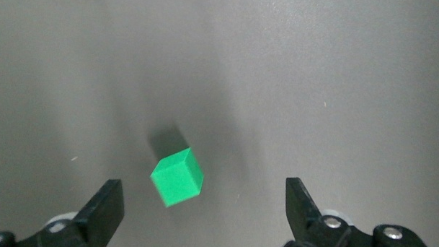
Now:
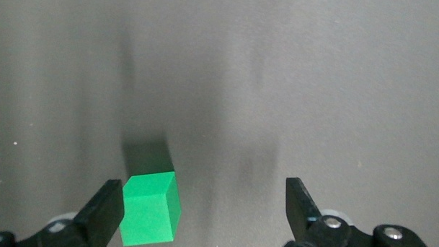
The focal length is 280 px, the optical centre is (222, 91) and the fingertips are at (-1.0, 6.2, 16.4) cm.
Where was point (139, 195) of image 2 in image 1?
[166, 166]
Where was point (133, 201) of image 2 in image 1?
[163, 171]
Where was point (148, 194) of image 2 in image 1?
[172, 164]
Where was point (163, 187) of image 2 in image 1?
[183, 157]
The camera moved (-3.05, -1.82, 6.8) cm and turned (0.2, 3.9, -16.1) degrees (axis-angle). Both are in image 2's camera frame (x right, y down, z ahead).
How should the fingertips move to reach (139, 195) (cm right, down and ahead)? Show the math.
In image 1: (166, 166)
Lens distortion: small
Without the rotation = (166, 166) rotated by (-0.2, -3.9, 16.1) degrees = (127, 147)
Disparity in y = 147 - 195 = -48 px
Pixels from centre = 147 - 91 = 56 px
Depth = (focal length * move down - pixels from centre * move ahead) / disparity = (280 * (-1.82) - 56 * 6.8) / (-48) = (-509.6 - 380.8) / (-48) = -890.4 / (-48) = 18.6 cm
Right of the camera = (x - centre x) * depth / focal length = (139 - 222) * 18.6 / 280 = -5.5 cm
Down from the camera = (y - centre y) * depth / focal length = (195 - 91) * 18.6 / 280 = 6.9 cm
From the fingertips = (right, down, depth) - fingertips = (-5.5, 6.9, 18.6) - (-1.0, 6.2, 16.4) = (-4.5, 0.7, 2.2) cm
Between the fingers? no
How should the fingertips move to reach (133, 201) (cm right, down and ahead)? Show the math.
In image 1: (163, 171)
Lens distortion: small
Without the rotation = (163, 171) rotated by (-0.2, -3.9, 16.1) degrees = (122, 151)
Disparity in y = 151 - 201 = -50 px
Pixels from centre = 151 - 91 = 60 px
Depth = (focal length * move down - pixels from centre * move ahead) / disparity = (280 * (-1.82) - 60 * 6.8) / (-50) = (-509.6 - 408) / (-50) = -917.6 / (-50) = 18.4 cm
Right of the camera = (x - centre x) * depth / focal length = (133 - 222) * 18.4 / 280 = -5.8 cm
Down from the camera = (y - centre y) * depth / focal length = (201 - 91) * 18.4 / 280 = 7.2 cm
From the fingertips = (right, down, depth) - fingertips = (-5.8, 7.2, 18.4) - (-1.0, 6.2, 16.4) = (-4.8, 1.0, 2.0) cm
Between the fingers? no
